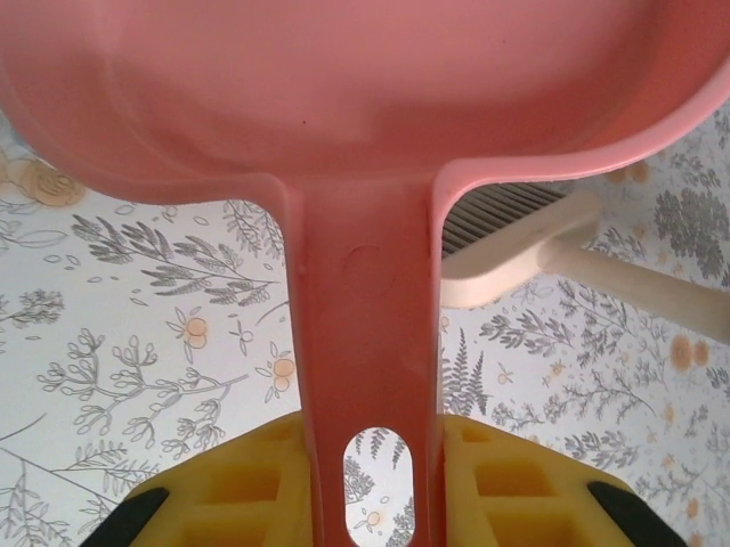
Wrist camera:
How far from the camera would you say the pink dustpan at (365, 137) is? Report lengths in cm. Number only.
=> 10.2
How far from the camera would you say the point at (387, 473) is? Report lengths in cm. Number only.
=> 30.4
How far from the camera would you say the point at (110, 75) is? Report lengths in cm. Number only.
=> 9.9
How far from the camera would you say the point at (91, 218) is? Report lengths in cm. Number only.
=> 23.4
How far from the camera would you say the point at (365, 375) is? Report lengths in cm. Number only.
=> 7.4
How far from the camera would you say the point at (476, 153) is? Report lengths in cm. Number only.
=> 10.0
